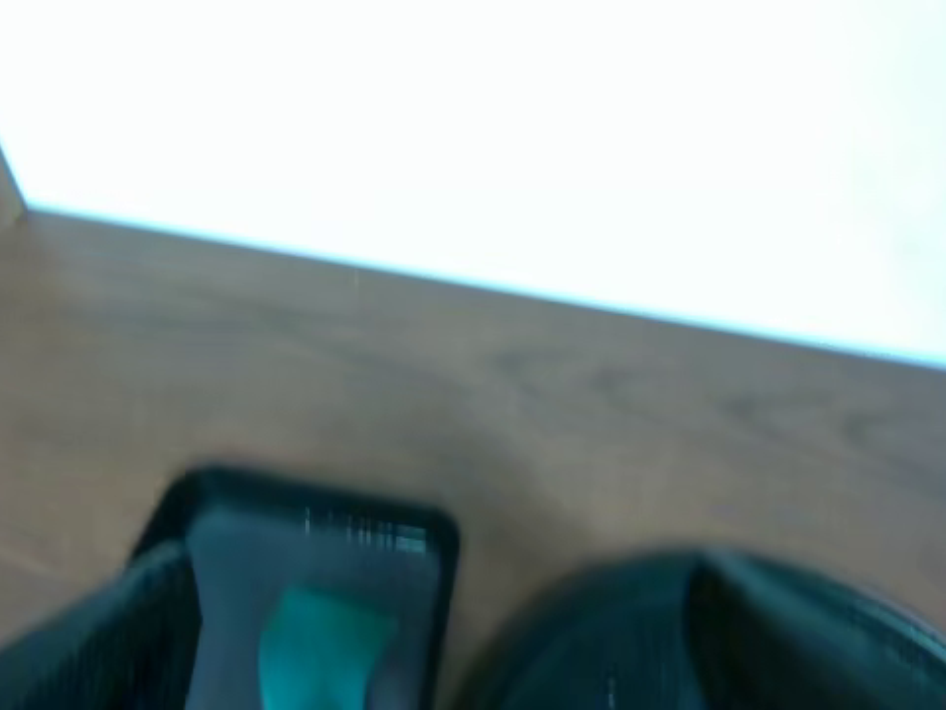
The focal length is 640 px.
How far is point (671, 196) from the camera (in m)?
0.510
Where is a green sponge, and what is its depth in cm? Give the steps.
Pixel: (326, 634)
Edge pixels: (260, 639), (368, 675)
Apparent span = sqrt((368 - 260)^2 + (675 - 639)^2) = 114 px
Physical span: about 6.2 cm
Depth = focal length * physical span / apparent span = 640 * 6.2 / 114 = 34.8 cm
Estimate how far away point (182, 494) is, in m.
0.415
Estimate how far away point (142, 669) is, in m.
0.081
